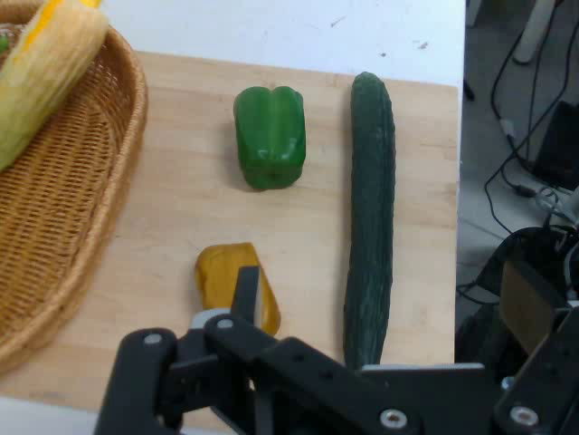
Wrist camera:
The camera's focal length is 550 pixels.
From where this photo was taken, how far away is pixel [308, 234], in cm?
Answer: 47.2 cm
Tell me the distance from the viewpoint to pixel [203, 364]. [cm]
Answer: 12.6 cm
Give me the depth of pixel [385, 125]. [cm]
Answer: 48.2 cm
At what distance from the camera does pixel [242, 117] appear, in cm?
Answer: 46.4 cm
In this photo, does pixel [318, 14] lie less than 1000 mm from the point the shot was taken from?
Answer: Yes
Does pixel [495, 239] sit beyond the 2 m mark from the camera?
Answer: No
